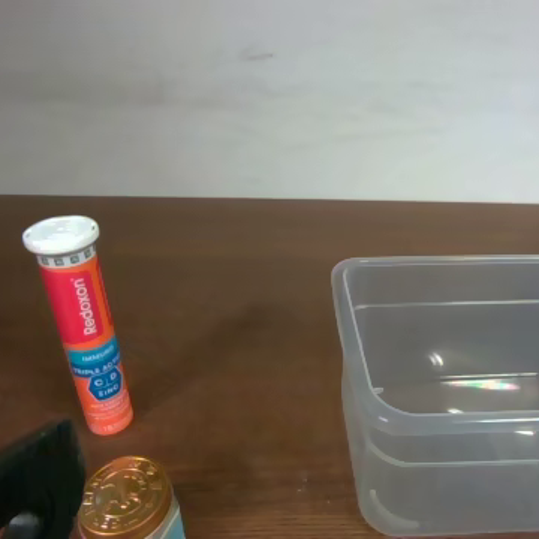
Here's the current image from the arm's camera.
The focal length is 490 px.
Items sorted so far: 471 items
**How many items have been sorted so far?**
So far, 471 items have been sorted.

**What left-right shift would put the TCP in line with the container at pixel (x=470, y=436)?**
6.5 cm to the right

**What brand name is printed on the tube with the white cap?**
Redoxon

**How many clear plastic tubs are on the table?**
Just one

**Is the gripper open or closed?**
It can't be told from this photo, as only a dark part at the left edge is in view.

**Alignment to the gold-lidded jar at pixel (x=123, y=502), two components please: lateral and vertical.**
8.5 cm to the left, 10.9 cm down

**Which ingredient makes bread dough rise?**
Yeast

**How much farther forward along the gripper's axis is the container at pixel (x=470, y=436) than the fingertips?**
8.5 cm

